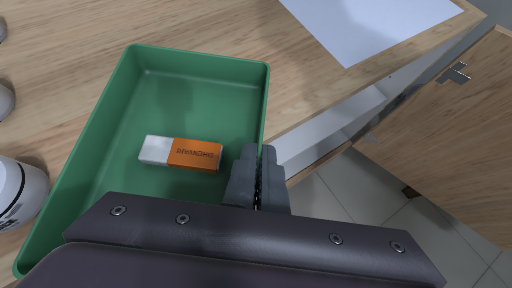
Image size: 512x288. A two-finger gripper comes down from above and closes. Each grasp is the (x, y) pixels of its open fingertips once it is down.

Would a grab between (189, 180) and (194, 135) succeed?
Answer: Yes

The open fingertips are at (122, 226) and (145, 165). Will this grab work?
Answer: No

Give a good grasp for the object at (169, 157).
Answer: [[177, 183], [191, 131]]

